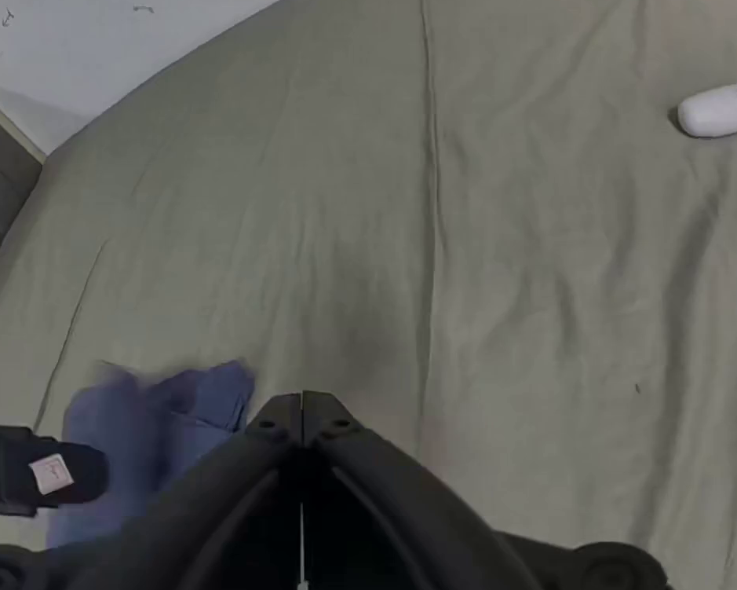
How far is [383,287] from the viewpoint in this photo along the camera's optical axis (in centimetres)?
35.4

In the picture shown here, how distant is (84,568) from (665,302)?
1.042ft

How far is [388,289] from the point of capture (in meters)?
0.352

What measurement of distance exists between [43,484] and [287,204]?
344mm

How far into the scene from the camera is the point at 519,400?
0.273 metres

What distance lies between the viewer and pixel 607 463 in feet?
0.762

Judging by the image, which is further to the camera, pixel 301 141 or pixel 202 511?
pixel 301 141

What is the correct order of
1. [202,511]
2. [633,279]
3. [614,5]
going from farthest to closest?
[614,5]
[633,279]
[202,511]

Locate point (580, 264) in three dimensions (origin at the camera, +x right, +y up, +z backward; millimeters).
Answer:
(151, 17, -298)

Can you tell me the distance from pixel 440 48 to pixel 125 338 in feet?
1.678

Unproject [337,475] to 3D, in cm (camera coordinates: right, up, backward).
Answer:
(-0.5, -3.5, -8.3)

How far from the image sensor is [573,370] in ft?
0.877

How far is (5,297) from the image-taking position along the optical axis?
672 millimetres

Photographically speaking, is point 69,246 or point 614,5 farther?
point 69,246

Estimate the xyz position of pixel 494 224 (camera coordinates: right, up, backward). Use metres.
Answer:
(0.100, 0.053, -0.341)

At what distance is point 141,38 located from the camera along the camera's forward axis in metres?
0.887

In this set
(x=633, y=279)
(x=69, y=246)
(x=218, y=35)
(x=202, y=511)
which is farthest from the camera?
(x=218, y=35)

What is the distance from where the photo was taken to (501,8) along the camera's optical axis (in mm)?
487

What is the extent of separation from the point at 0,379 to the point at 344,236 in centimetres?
59.3

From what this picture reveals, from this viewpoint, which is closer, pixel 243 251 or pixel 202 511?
pixel 202 511

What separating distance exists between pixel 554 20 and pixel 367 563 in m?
0.559

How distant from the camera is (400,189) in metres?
0.399

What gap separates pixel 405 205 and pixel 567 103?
0.185m
